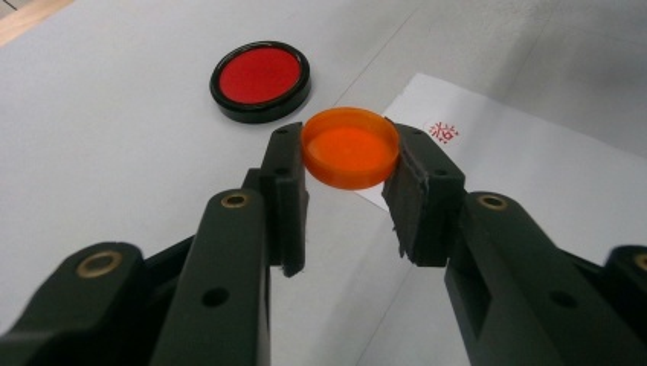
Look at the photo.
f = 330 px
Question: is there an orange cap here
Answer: Yes

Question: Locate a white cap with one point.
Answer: No white cap in this image

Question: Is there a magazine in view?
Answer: No

